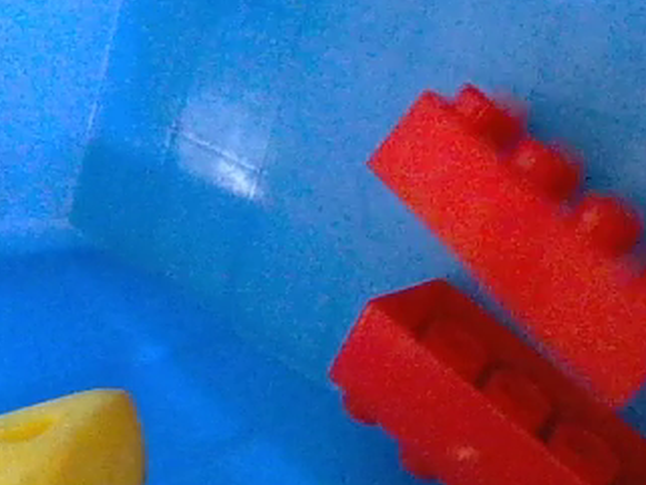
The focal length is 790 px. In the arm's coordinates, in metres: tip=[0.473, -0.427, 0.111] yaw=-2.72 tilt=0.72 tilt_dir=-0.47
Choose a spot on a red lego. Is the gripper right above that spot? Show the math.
Red lego: at (552, 475)
Going straight down, the gripper lands at: (583, 357)
Gap right in the picture ≈ -0.004 m
Gap up in the picture ≈ -0.019 m
Picture right, in the arm's axes = (cos(yaw), sin(yaw)) = (cos(-2.72), sin(-2.72)) = (-0.912, -0.409)
Picture up, in the arm's axes = (-sin(yaw), cos(yaw)) = (0.409, -0.912)
Move = gap right * picture right + gap up * picture up = -0.004 * (-0.912, -0.409) + (-0.019) * (0.409, -0.912) = (-0.004, 0.019) m
Target = tip + move = (0.473, -0.427) + (-0.004, 0.019) = (0.469, -0.408) m
Length of the move = sqrt((-0.004)^2 + 0.019^2) = 0.019 m
Lined up (within 0.02 m)? 0.019 < 0.02, so yes
